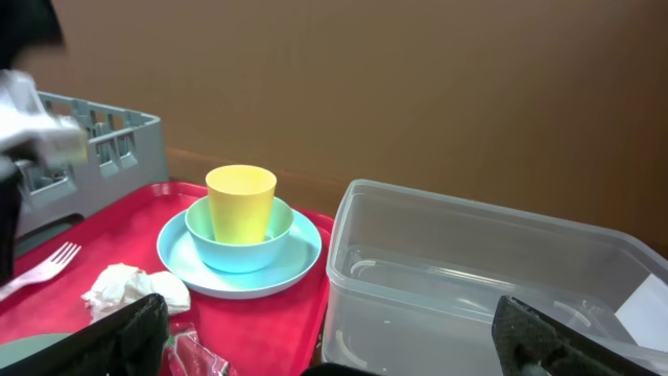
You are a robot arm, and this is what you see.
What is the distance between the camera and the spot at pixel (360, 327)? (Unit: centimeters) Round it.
It's roughly 26 cm from the lens.

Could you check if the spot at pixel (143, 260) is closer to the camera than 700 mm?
Yep

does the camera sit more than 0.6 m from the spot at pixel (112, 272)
Nope

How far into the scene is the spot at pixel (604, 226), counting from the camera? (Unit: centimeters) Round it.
58 cm, roughly.

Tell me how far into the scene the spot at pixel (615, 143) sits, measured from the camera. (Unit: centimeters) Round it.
53 cm from the camera.

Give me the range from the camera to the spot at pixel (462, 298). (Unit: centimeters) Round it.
Depth: 38 cm.

